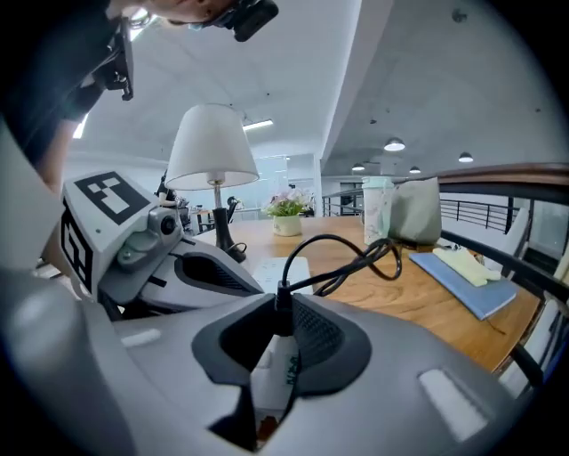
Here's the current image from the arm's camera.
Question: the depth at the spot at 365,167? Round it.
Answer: I'd say 4.70 metres.

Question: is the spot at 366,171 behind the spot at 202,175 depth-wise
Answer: Yes.

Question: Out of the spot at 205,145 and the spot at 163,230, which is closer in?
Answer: I'd say the spot at 163,230.

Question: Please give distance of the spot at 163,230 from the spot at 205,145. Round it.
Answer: Estimated: 0.18 metres.

